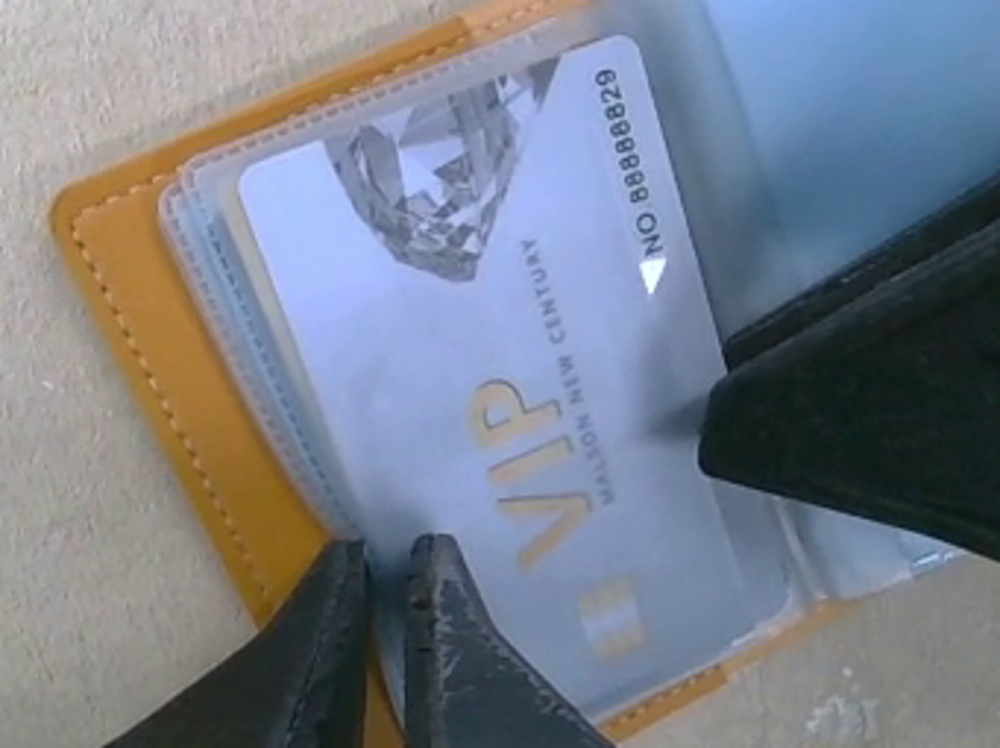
<question>If you stood opposite the camera facing the lens, which side is the card holder seen at [892, 13] on, right or left? Format: JSON</question>
<answer>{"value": "left"}</answer>
<question>To push the card holder seen at [892, 13] off the farther of the photo's left and right edges, which side of it do I poke, right or left? Format: JSON</question>
<answer>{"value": "right"}</answer>
